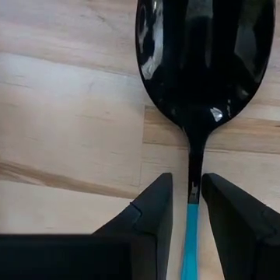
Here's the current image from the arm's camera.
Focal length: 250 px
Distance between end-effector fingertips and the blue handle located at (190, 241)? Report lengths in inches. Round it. The blue handle located at (190, 241) is 1 in away.
